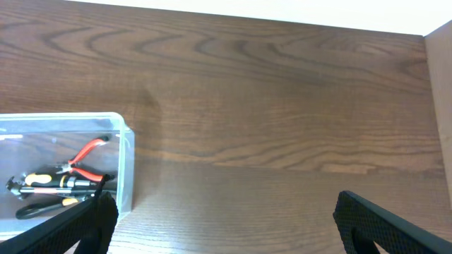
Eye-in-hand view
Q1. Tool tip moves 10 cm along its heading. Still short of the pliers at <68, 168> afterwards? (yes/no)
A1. yes

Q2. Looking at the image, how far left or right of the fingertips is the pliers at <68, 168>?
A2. left by 29.5 cm

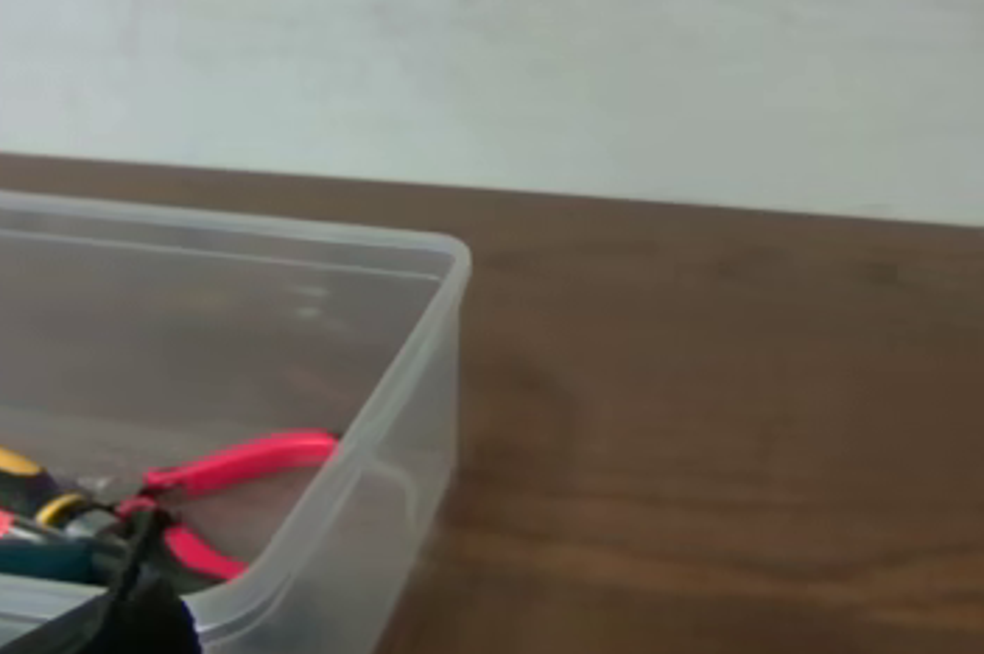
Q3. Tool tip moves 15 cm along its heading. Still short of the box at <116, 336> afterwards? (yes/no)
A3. yes

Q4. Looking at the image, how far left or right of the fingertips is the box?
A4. left by 20.8 cm

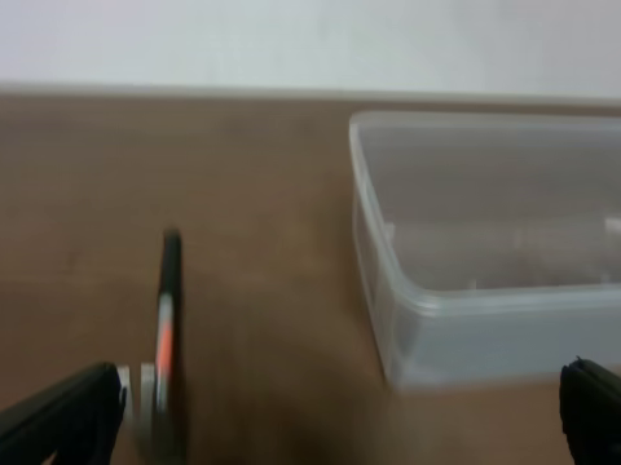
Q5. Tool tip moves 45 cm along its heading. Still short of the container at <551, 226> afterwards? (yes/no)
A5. no

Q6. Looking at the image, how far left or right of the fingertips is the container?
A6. right by 19.0 cm

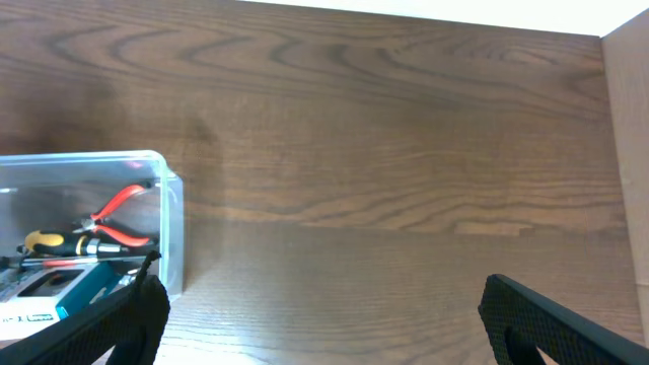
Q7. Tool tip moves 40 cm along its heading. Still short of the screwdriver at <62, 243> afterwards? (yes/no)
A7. no

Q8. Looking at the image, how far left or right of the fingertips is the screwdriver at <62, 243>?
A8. left by 31.9 cm

